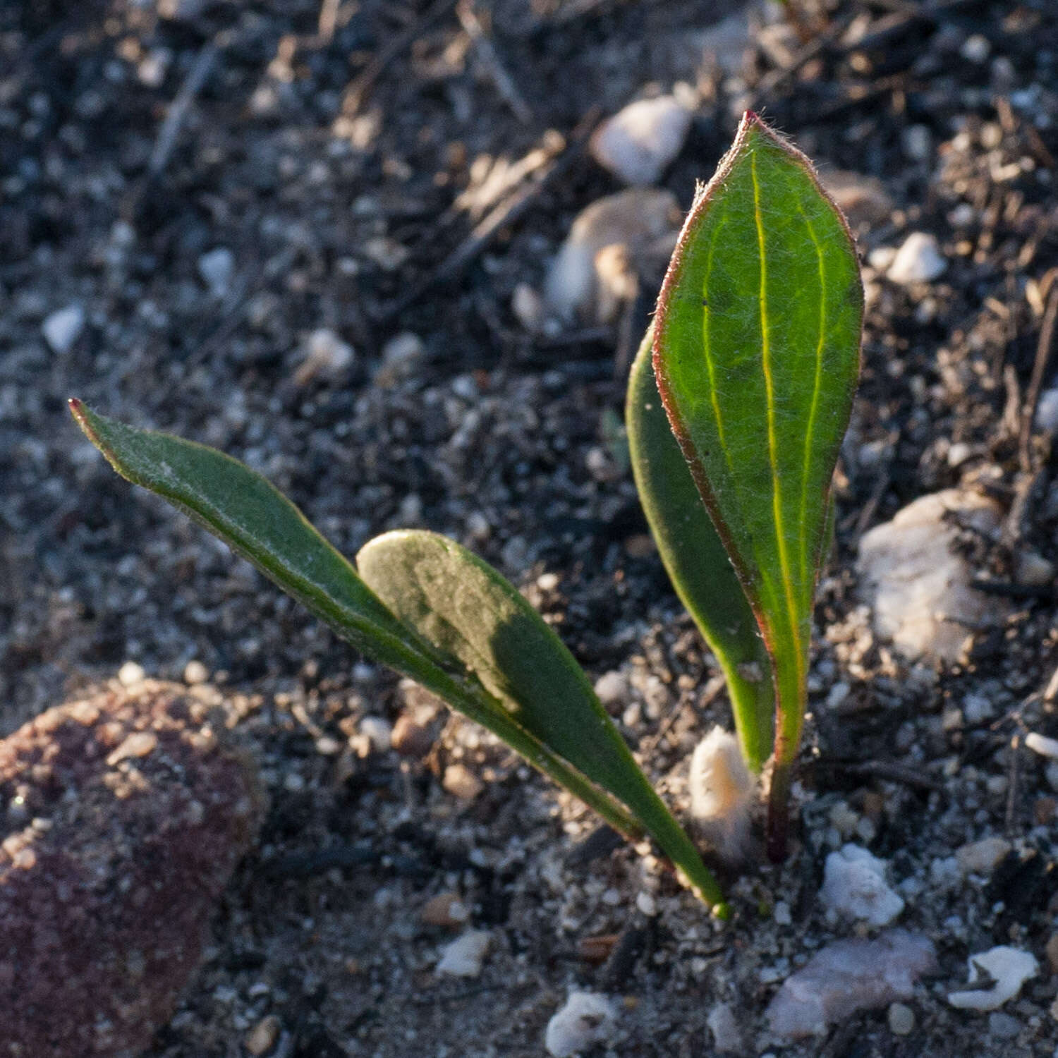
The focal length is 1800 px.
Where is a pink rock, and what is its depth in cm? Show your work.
Location: (850, 982)
Endpoints: (769, 1020), (932, 944)
Span in pixels = sqrt((932 - 769)^2 + (1020 - 944)^2) = 180 px
Real span ≈ 1.4 cm
Depth = focal length * real span / span in pixels = 1800 * 1.4 / 180 = 14.0 cm
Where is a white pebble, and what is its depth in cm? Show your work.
Location: (641, 139)
Endpoints: (602, 166), (685, 109)
Span in pixels = sqrt((685 - 602)^2 + (166 - 109)^2) = 101 px
Real span ≈ 1.1 cm
Depth = focal length * real span / span in pixels = 1800 * 1.1 / 101 = 19.6 cm
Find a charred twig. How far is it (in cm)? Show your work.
Location: (494, 221)
Endpoints: (382, 323), (598, 120)
Span in pixels = sqrt((598 - 382)^2 + (323 - 120)^2) = 296 px
Real span ≈ 3.3 cm
Depth = focal length * real span / span in pixels = 1800 * 3.3 / 296 = 20.1 cm
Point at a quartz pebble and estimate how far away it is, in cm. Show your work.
Location: (927, 575)
Endpoints: (916, 658), (937, 493)
Span in pixels = sqrt((937 - 916)^2 + (658 - 493)^2) = 166 px
Real span ≈ 1.5 cm
Depth = focal length * real span / span in pixels = 1800 * 1.5 / 166 = 16.3 cm
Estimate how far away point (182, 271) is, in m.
0.216
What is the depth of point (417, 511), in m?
0.183
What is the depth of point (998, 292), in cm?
17.7
